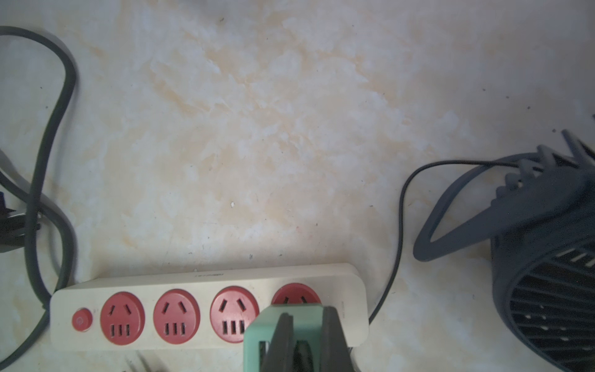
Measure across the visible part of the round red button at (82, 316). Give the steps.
Actual size ≈ 1.6 cm
Endpoints: (82, 308), (82, 331)
Size in pixels = 331 − 308 = 23 px
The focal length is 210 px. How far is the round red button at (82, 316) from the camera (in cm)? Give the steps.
Distance = focal length × actual size / size in pixels = 210 × 1.6 / 23 = 14.6 cm
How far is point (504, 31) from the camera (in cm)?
14.8
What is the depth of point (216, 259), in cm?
17.2
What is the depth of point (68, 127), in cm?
19.4
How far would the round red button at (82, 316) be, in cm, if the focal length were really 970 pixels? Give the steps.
Distance = focal length × actual size / size in pixels = 970 × 1.6 / 23 = 67.5 cm
